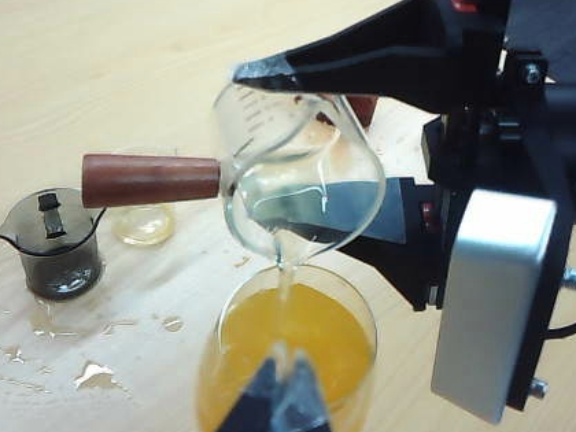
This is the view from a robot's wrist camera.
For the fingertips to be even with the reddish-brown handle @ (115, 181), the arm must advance 0.112 m.
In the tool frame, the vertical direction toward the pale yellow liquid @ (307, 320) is down.
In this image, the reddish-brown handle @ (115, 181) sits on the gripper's left.
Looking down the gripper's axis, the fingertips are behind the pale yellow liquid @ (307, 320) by 0.136 m.
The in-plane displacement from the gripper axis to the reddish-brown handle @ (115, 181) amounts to 0.069 m left and 0.037 m down.
